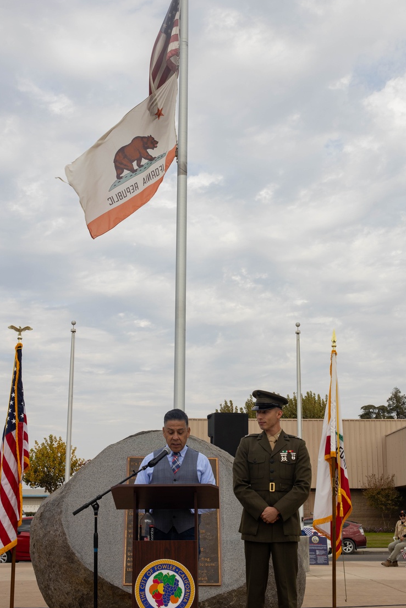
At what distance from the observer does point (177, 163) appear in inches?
437

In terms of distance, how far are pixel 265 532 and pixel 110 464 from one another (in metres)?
2.59

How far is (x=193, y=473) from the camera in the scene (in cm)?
564

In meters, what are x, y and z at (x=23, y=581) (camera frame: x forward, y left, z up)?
(13.66, 3.19, -4.94)

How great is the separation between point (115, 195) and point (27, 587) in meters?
6.52

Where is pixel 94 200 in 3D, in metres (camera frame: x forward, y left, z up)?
(11.14, 1.57, 1.50)

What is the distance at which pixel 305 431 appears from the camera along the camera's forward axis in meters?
39.4

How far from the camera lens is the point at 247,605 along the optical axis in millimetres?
5712

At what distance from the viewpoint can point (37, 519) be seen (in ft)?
25.9

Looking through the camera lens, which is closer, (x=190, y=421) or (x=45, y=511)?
(x=45, y=511)

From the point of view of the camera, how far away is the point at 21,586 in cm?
1261

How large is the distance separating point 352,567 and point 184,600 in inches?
549

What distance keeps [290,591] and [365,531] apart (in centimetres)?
3734

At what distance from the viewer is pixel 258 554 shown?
5.74 metres

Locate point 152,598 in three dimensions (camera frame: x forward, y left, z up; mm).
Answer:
(5120, 340, -1972)

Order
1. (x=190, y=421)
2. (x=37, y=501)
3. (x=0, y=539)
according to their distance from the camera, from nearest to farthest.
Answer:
(x=0, y=539), (x=190, y=421), (x=37, y=501)

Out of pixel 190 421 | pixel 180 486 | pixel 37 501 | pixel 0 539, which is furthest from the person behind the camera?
pixel 37 501

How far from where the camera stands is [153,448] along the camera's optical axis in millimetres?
7973

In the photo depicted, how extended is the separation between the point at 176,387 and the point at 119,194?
296cm

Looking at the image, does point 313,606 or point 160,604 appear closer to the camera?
point 160,604

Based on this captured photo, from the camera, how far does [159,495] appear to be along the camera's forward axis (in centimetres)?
524

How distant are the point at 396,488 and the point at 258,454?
35.5 metres
